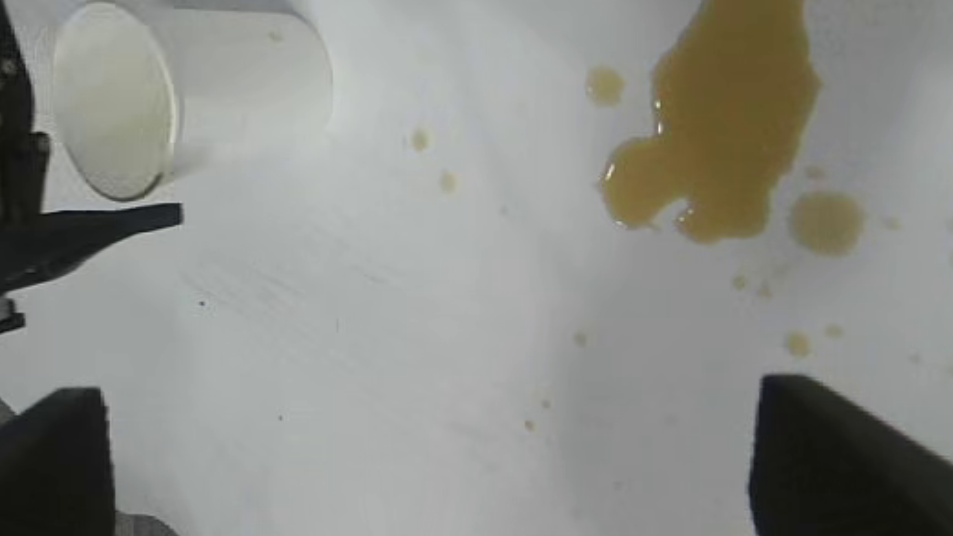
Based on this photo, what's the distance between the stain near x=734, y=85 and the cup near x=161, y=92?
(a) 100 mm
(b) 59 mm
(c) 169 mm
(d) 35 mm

c

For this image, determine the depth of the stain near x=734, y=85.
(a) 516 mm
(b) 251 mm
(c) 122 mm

b

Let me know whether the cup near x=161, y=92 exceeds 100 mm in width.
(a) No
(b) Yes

a

